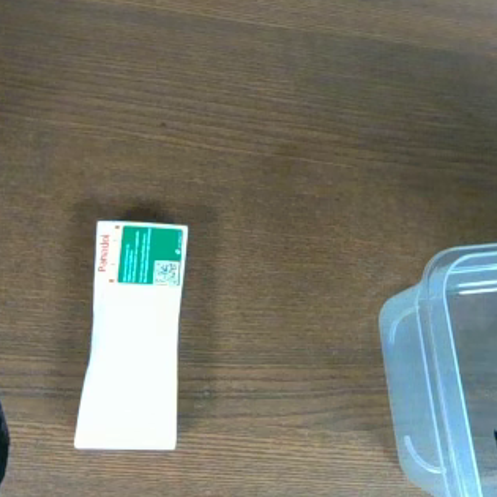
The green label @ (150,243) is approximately 3.4 centimetres in width.
